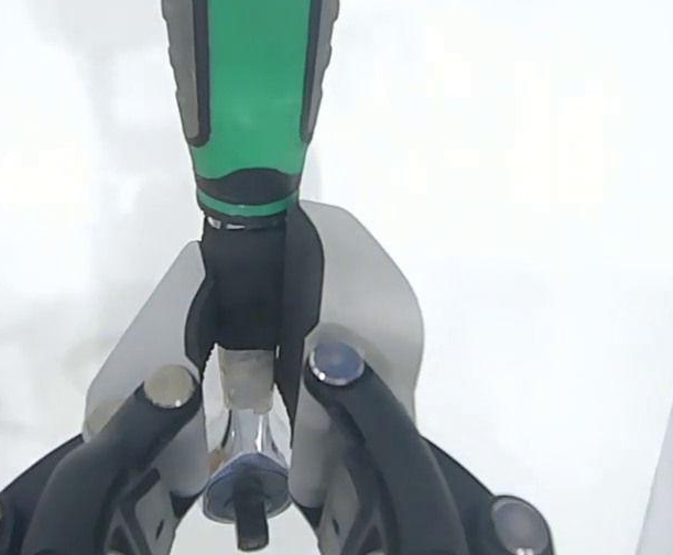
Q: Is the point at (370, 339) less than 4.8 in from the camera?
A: Yes.
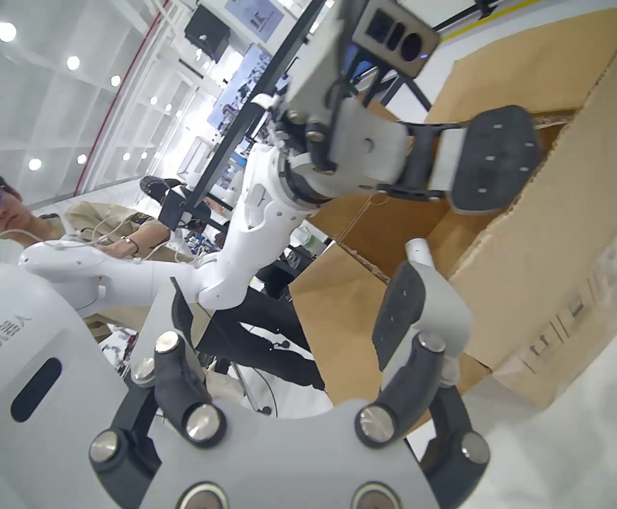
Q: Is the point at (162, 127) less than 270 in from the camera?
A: Yes.
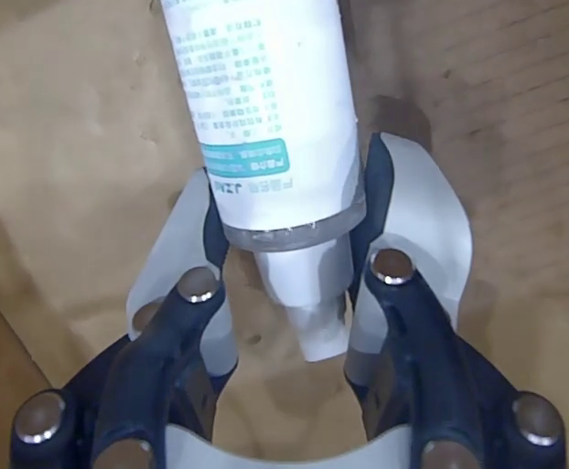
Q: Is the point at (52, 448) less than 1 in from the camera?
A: No.
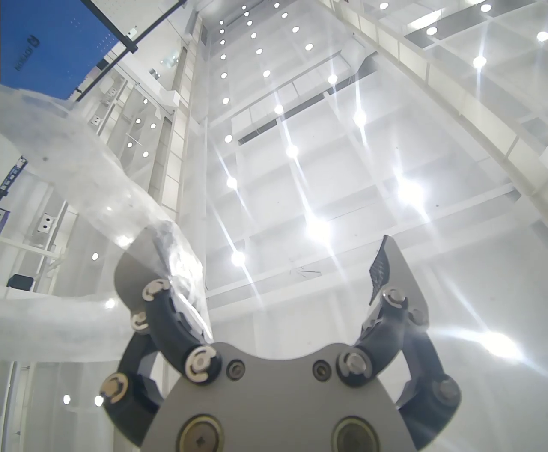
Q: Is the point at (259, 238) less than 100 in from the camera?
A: No.
